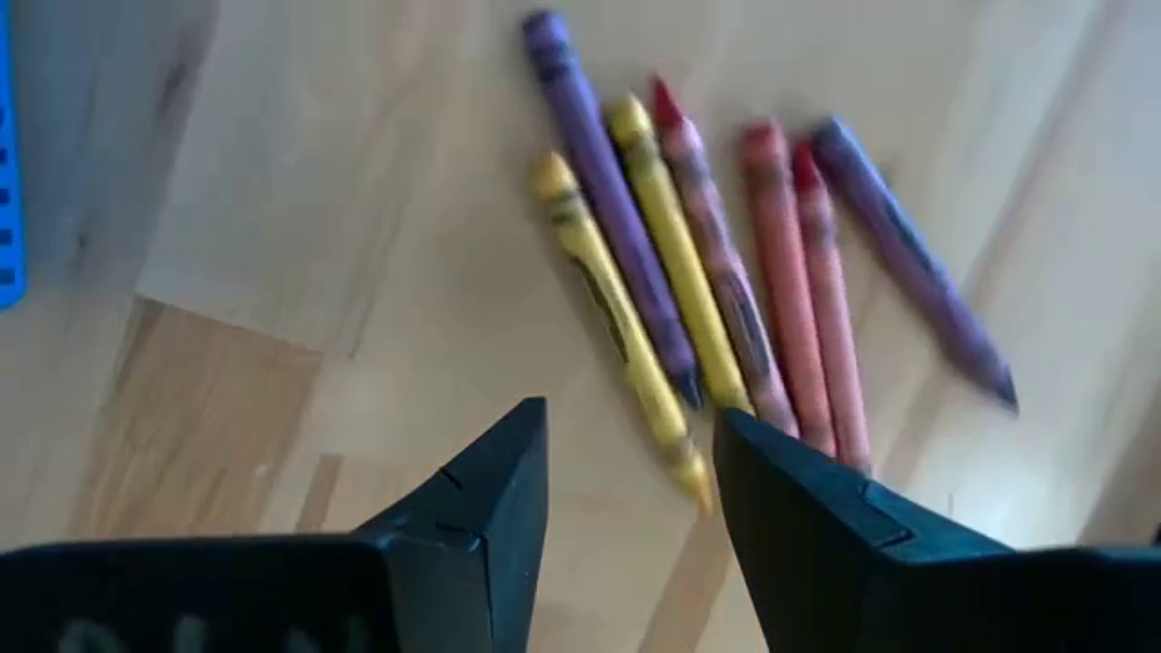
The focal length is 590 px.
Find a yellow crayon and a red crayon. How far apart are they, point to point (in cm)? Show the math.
Yellow crayon: at (557, 189), depth: about 12.5 cm
Red crayon: at (764, 142), depth: about 12.9 cm
Difference across the image: about 4.7 cm
Depth difference = 12.9 - 12.5 = 0.4 cm
Distance = sqrt(difference across the image^2 + depth difference^2) = sqrt(4.7^2 + 0.4^2) = 4.7 cm
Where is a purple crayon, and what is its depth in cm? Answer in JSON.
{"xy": [844, 164], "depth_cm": 13.1}
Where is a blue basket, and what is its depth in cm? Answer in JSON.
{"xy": [9, 173], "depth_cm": 10.5}
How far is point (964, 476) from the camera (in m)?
0.159
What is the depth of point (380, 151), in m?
0.120
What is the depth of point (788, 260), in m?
0.133
